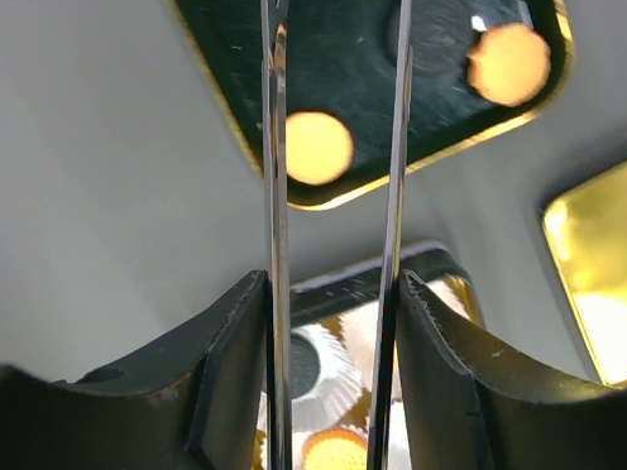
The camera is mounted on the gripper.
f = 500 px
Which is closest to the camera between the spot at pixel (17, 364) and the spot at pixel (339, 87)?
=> the spot at pixel (339, 87)
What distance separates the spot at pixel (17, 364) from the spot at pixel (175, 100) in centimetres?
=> 22cm
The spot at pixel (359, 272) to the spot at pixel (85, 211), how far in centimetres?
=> 18cm
